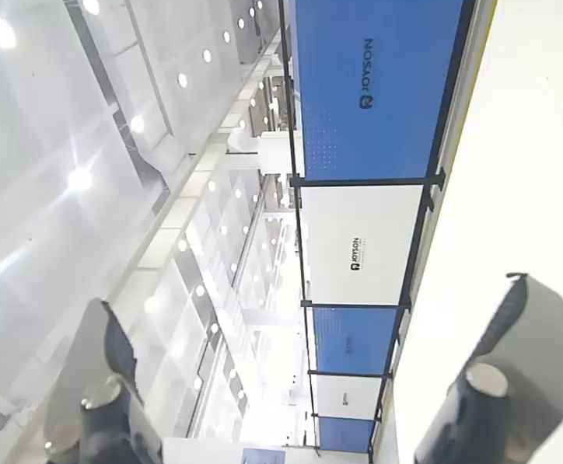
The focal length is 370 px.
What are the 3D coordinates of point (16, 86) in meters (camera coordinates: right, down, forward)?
(-3.485, -1.869, 5.171)

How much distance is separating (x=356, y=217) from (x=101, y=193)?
5.289 m

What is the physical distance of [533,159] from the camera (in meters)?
0.280

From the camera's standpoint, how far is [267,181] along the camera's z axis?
31.518 feet

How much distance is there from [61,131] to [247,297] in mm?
4872

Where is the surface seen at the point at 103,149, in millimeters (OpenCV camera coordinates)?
(-3047, -1363, 6552)

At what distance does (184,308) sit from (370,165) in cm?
607.4

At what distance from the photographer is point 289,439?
6.854m

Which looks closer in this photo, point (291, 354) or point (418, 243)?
point (418, 243)

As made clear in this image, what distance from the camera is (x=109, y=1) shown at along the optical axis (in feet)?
20.408

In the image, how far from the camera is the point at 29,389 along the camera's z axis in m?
5.382

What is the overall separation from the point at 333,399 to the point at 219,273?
14.170 feet

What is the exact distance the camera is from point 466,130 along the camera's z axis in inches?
17.00

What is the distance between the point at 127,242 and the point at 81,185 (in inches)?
55.63

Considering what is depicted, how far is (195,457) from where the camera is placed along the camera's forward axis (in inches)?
222.07

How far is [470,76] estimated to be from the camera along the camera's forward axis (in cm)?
209.2

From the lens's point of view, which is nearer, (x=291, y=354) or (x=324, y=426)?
(x=324, y=426)

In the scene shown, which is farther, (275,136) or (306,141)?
(275,136)

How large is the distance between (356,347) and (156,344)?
447.7 cm

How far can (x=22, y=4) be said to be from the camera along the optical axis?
494.3 centimetres

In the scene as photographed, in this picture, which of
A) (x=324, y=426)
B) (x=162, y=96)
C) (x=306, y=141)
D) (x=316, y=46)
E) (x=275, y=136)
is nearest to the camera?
(x=316, y=46)

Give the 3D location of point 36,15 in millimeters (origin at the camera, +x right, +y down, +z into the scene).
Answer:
(-3240, -2835, 5341)

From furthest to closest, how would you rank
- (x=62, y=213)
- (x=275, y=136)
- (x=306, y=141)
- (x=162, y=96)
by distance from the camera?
(x=275, y=136) > (x=162, y=96) > (x=62, y=213) > (x=306, y=141)
